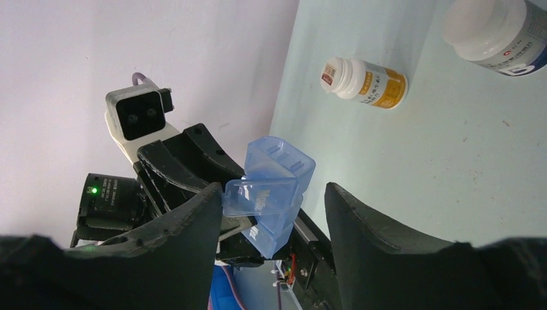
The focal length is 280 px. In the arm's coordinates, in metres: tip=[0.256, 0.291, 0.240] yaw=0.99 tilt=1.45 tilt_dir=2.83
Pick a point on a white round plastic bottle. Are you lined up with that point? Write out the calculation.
White round plastic bottle: pixel (363, 82)
Where the gripper would land if lowered vertically: (514, 217)
Gap right in the image ≈ -0.067 m
Gap up in the image ≈ 0.161 m
Image right, in the arm's axes = (cos(yaw), sin(yaw)) = (cos(0.99), sin(0.99)) = (0.549, 0.836)
Image up, in the arm's axes = (-sin(yaw), cos(yaw)) = (-0.836, 0.549)
Move = gap right × image right + gap up × image up = -0.067 × (0.549, 0.836) + 0.161 × (-0.836, 0.549) = (-0.171, 0.032) m
New position = tip + move = (0.256, 0.291) + (-0.171, 0.032) = (0.085, 0.323) m
Length of the move = √((-0.171)² + 0.032²) = 0.174 m
Lined up (within 0.02 m)? 0.174 ≥ 0.02, so no
